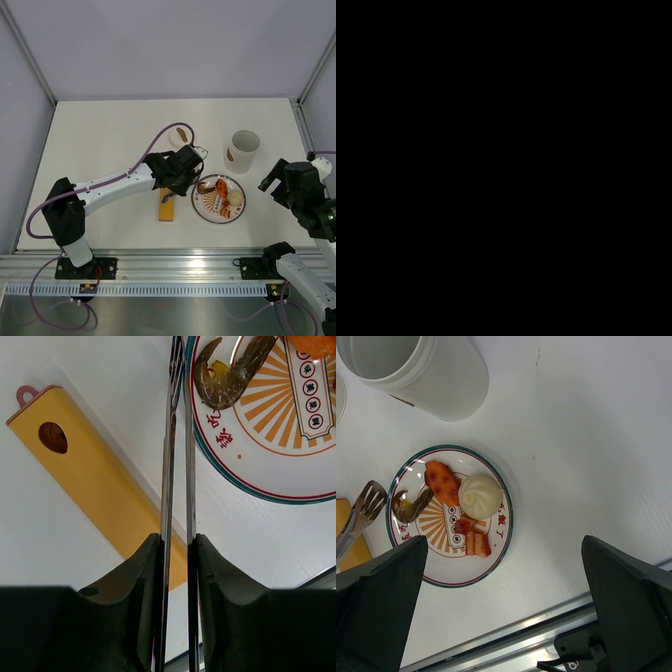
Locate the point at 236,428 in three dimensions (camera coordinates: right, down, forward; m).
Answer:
(0.058, -0.064, 0.229)

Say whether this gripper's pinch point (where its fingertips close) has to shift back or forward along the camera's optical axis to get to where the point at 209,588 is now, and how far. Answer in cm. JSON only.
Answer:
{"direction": "back", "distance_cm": 6.6}

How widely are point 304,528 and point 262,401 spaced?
129mm

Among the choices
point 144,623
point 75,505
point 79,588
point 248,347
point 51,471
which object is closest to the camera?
point 144,623

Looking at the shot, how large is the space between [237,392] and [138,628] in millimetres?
203

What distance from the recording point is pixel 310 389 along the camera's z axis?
0.217 metres

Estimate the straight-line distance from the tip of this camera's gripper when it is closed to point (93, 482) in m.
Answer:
0.114

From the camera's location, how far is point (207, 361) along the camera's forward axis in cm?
20.7

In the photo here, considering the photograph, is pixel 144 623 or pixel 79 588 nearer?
pixel 144 623

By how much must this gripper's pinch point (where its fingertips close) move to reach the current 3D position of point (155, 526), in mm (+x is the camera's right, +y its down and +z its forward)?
(-17, -1, 95)

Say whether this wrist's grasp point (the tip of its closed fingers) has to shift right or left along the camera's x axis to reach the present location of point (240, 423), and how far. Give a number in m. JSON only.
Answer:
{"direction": "right", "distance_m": 0.055}

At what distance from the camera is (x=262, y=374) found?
21.6 centimetres

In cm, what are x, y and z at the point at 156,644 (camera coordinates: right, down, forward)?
(-0.5, 5.7, 11.0)

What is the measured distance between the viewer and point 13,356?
229 millimetres

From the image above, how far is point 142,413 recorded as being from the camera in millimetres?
237

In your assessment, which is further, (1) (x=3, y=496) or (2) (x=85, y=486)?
(1) (x=3, y=496)

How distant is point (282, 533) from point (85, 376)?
0.231 meters

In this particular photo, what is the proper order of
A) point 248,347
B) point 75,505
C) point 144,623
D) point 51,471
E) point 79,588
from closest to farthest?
point 144,623 < point 248,347 < point 51,471 < point 75,505 < point 79,588

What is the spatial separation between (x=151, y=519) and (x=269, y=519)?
116 mm

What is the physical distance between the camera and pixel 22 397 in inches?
8.90

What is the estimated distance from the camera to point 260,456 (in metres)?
0.235

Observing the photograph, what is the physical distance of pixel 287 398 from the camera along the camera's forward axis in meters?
0.221

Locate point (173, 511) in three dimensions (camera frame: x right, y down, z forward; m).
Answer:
(0.006, 0.007, 0.262)

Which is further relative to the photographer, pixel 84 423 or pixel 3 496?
pixel 3 496

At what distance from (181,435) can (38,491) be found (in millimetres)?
144

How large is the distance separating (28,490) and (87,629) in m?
0.256

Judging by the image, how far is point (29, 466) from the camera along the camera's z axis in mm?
256
